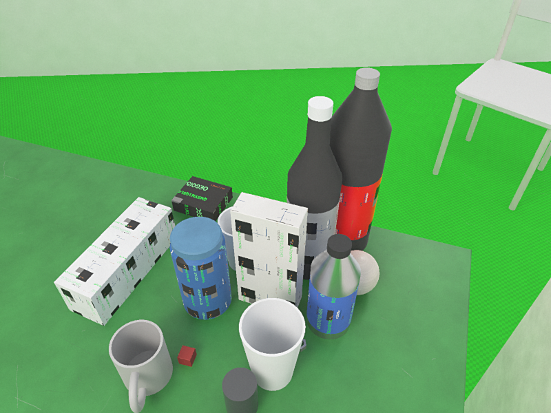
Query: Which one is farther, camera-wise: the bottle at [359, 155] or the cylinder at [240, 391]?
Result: the bottle
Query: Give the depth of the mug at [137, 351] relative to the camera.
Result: 61.7 cm
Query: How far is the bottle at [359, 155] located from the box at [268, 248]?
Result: 17.7 cm
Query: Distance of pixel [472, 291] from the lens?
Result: 170.8 cm
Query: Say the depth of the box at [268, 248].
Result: 58.4 cm
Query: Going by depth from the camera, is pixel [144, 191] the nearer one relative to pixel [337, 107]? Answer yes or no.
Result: yes
